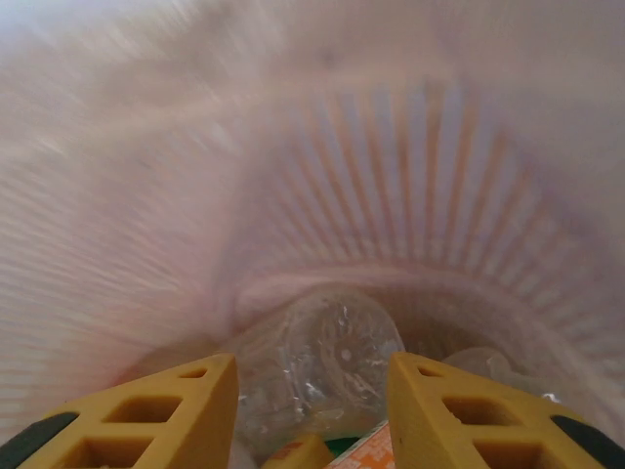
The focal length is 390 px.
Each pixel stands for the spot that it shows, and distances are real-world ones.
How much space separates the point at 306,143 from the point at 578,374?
0.107 meters

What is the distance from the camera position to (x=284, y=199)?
0.328ft

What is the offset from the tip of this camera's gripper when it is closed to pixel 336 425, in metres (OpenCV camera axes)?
(0.009, 0.040, 0.052)

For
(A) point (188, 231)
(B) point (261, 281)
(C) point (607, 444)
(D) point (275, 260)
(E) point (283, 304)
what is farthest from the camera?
(E) point (283, 304)

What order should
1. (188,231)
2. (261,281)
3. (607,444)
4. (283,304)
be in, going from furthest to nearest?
(283,304) > (261,281) > (188,231) > (607,444)

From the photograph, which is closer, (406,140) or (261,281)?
(406,140)

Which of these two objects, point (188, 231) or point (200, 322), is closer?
point (188, 231)

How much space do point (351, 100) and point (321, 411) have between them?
4.72 inches

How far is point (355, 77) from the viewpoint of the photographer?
6.4 cm

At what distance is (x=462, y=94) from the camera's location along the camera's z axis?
6.0 centimetres

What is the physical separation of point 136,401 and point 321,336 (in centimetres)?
9.1

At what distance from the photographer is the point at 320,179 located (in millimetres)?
91

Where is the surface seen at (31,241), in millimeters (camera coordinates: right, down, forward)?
(-80, 3, 109)

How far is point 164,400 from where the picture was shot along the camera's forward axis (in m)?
0.072

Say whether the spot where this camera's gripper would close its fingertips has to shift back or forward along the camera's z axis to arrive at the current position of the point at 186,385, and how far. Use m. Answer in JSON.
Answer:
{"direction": "back", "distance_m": 0.019}

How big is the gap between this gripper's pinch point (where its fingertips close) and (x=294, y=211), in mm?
42

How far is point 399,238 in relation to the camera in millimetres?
116

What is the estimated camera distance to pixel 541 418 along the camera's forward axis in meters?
0.062

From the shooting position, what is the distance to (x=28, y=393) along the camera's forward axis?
160 millimetres

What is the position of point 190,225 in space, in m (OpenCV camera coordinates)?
(-0.034, -0.002, 0.110)

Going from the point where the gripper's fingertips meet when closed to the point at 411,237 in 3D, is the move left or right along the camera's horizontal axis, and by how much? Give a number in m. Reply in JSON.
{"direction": "right", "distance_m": 0.029}

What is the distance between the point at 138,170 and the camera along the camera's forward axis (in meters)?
0.087

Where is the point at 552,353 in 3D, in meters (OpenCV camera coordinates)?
(0.075, 0.038, 0.119)

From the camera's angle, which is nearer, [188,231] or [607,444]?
[607,444]

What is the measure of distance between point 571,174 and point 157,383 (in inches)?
3.28

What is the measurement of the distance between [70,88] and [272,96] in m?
0.036

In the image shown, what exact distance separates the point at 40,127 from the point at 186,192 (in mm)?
32
